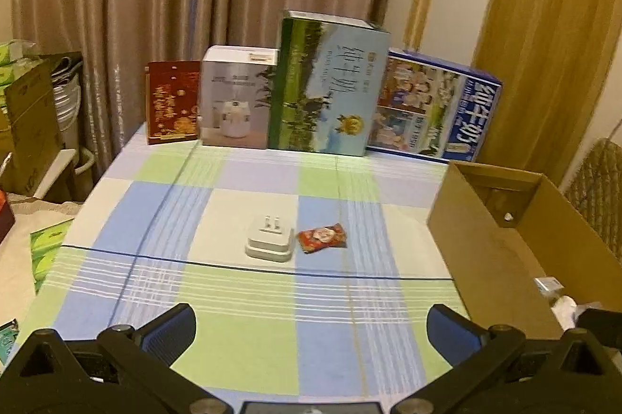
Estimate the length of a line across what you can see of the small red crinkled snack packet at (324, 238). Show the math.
True size ≈ 6.8 cm
Edge pixels: (299, 243), (345, 234)
Size in pixels = sqrt((345 - 299)^2 + (243 - 234)^2) = 47 px
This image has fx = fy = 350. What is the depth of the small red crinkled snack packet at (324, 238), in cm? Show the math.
Depth = focal length * true size / size in pixels = 350 * 6.8 / 47 = 50.6 cm
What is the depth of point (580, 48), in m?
0.674
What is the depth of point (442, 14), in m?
0.839
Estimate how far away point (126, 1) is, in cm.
113.9
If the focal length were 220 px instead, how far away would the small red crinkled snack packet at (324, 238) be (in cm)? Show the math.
Depth = focal length * true size / size in pixels = 220 * 6.8 / 47 = 31.8 cm
